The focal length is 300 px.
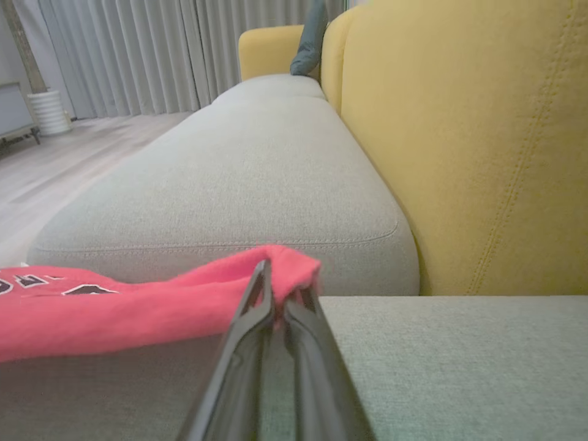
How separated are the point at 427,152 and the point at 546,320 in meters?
0.26

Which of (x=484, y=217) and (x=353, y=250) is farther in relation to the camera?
(x=353, y=250)

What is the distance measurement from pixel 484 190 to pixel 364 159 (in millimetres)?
319

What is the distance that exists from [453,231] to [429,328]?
196 millimetres

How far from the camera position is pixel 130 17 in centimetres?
303.7

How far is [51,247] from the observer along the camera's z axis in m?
0.38

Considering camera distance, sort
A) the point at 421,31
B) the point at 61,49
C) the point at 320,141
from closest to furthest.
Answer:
the point at 421,31, the point at 320,141, the point at 61,49

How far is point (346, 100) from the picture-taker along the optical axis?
1.07 metres

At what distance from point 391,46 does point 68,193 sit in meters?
1.58

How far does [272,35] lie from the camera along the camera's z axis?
7.601ft

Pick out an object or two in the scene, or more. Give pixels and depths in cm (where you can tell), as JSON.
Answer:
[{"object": "soft red cloth garment", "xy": [37, 318]}, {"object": "grey woven sofa seat", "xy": [496, 368], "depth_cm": 16.8}]

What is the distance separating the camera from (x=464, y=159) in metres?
0.34

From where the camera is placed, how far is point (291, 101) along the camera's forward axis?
114.4cm

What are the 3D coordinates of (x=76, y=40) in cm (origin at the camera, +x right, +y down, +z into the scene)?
(-229.2, -190.8, 311.3)

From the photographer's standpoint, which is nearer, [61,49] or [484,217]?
[484,217]

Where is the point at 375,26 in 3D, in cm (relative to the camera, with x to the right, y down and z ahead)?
(18.5, -44.6, 73.2)

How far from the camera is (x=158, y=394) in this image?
15.3 centimetres

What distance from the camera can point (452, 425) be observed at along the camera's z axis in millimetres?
137
